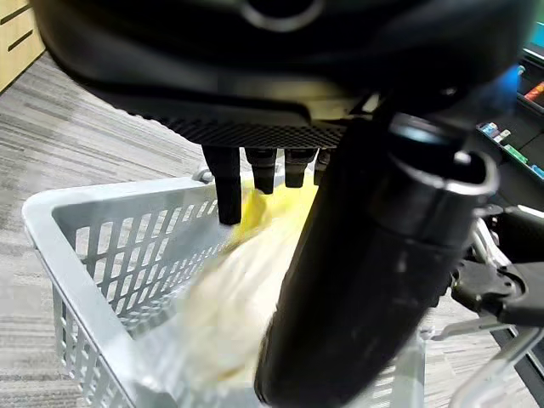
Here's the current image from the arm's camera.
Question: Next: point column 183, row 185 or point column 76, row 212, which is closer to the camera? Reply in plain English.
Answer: Should be point column 76, row 212.

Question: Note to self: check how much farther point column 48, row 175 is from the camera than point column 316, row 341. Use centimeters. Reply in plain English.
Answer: About 66.0 centimetres.

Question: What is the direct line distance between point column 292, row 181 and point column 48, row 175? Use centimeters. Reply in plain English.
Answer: That's roughly 88.5 centimetres.

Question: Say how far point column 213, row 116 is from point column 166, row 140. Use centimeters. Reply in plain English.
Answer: About 126.6 centimetres, straight-line.

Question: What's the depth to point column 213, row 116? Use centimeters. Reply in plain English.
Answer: Roughly 6.3 centimetres from the viewpoint.

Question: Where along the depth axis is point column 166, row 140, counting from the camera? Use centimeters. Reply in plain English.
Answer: I'd estimate 117.3 centimetres.

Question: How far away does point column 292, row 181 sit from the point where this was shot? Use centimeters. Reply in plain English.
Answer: 17.3 centimetres from the camera.

